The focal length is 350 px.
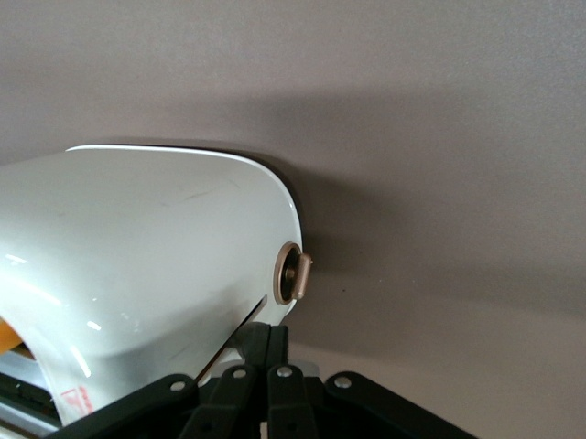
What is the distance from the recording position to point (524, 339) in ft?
0.753

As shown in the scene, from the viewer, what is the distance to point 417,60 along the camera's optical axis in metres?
0.195

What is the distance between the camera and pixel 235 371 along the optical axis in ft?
0.375

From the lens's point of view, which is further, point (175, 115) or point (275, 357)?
point (175, 115)

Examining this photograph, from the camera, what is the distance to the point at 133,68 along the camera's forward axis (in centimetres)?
26.1

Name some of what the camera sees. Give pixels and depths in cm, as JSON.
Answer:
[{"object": "small round grey toaster button", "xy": [295, 274], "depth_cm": 22.1}]

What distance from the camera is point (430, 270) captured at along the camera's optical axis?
0.771 ft

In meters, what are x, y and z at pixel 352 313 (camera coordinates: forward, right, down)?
(0.270, 0.042, 0.071)

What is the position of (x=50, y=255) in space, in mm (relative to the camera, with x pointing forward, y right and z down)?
(124, -88, 13)

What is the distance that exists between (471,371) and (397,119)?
18.6 cm

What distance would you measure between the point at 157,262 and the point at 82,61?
227mm

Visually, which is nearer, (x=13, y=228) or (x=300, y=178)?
(x=13, y=228)

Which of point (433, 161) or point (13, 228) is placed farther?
point (433, 161)

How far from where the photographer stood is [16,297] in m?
0.121

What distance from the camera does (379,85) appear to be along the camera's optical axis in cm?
20.6

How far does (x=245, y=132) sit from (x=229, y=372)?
0.175 meters

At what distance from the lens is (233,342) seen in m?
0.162

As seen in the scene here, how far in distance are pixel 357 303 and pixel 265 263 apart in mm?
98
